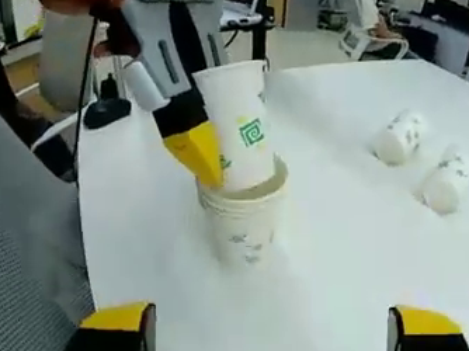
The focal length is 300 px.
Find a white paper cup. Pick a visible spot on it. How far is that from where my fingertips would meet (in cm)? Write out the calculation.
Where the fingertips would meet: at (293, 284), depth ≈ 12.8 cm
White paper cup: at (232, 89), depth ≈ 18.5 cm
Ahead = object depth − fingertip depth = 18.5 − 12.8 = 5.7 cm
Right of the fingertips ≈ -3.5 cm
Down from the fingertips ≈ -10.4 cm
Distance = √(ahead² + right² + down²) = √(5.7² + (-3.5)² + (-10.4)²) = 12.4 cm
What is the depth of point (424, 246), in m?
0.301
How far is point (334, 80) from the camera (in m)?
0.710
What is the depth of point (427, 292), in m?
0.250
